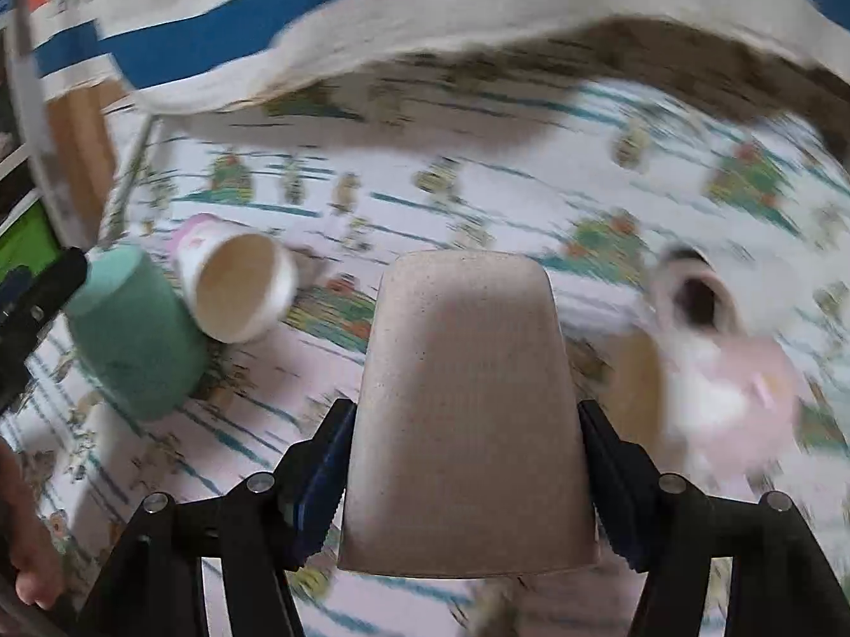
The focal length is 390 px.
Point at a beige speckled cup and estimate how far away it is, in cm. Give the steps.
Position in the image: (466, 416)
Opposite edges: (356, 414), (578, 414)
Span in the image = 578 - 356 = 222 px
Physical span ≈ 5.7 cm
Distance from the camera = focal length × physical span / span in the image = 390 × 5.7 / 222 = 10.0 cm
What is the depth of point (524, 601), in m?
0.144
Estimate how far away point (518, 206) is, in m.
0.316
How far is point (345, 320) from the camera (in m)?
0.268
